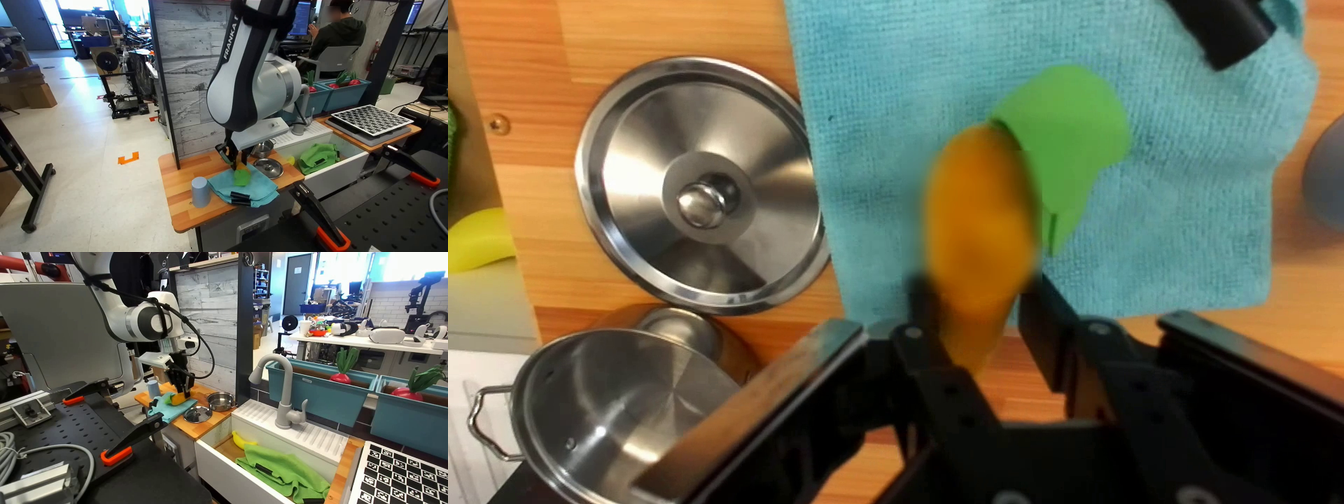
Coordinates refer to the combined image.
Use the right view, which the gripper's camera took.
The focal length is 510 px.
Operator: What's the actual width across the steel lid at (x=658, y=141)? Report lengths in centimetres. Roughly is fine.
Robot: About 9 centimetres.
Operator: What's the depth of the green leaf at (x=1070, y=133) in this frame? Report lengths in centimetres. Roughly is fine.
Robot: About 15 centimetres.
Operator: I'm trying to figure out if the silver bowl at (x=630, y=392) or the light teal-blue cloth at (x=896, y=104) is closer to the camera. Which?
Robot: The light teal-blue cloth.
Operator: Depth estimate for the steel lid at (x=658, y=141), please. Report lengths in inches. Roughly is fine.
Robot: About 7 inches.
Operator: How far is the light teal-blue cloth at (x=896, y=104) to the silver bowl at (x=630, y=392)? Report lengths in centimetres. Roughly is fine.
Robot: About 16 centimetres.
